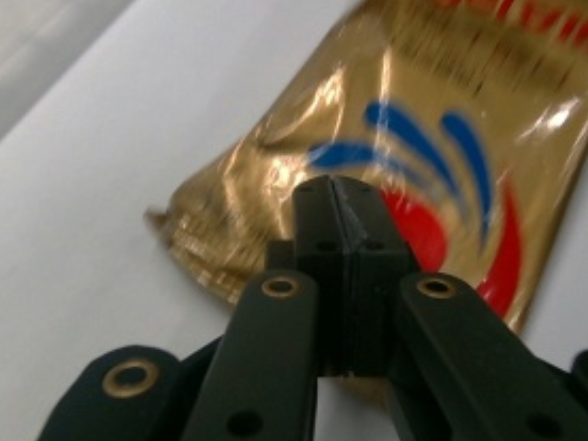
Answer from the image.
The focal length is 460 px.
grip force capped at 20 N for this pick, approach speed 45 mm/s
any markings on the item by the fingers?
Yes, it has blue streaks, a red round shape and a red curved stripe.
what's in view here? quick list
shiny gold packet, black gripper, white surface
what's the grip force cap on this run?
The grip force is capped at 20 N.
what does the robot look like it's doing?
It looks like it's about to pick up a packet, or has just let go of one.
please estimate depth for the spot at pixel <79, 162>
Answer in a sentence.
It's roughly 14.8 centimeters from the lens.
